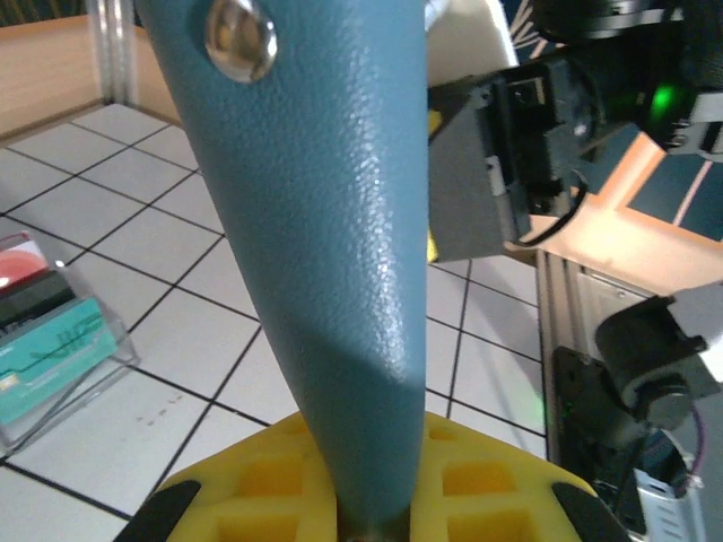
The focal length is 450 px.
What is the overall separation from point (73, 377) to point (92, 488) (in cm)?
9.0

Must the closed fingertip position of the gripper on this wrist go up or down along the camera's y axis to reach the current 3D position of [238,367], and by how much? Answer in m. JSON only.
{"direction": "down", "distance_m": 0.051}

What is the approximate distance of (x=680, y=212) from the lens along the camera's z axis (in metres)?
0.614

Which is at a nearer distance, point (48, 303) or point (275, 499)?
point (275, 499)

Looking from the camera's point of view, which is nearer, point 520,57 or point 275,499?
point 275,499

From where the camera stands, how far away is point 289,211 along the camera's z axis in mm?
42

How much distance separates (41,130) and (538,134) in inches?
26.31

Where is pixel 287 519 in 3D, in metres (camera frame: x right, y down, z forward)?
(-0.009, 0.031, 0.057)

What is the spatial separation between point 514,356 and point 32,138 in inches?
26.08

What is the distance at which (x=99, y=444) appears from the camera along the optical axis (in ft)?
1.065

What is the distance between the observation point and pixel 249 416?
1.220 feet

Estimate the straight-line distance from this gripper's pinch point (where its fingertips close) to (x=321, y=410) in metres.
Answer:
0.043

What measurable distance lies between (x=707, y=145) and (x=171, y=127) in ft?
2.230

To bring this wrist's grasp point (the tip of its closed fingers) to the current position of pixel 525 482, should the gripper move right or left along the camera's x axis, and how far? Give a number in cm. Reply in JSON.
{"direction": "right", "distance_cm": 2.3}

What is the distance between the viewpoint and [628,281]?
69.1 centimetres

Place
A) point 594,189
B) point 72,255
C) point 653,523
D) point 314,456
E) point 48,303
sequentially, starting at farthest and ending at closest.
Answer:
1. point 594,189
2. point 72,255
3. point 653,523
4. point 48,303
5. point 314,456

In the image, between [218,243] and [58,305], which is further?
[218,243]

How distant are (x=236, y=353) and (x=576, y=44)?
349 millimetres

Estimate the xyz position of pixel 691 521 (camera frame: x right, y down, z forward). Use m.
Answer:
(0.305, 0.227, 0.407)

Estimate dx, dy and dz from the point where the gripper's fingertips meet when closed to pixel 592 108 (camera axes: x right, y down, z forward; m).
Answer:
(0.105, -0.109, 0.108)

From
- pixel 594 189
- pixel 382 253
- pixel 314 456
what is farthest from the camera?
pixel 594 189

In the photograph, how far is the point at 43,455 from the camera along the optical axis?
0.309 meters

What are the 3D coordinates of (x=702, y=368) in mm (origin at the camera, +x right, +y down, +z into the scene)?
(263, 73, 339)

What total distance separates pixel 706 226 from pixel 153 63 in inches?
33.78

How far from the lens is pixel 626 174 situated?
60.6 centimetres

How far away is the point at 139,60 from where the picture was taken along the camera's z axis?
70.6cm

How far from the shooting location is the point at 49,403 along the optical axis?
13.11 inches
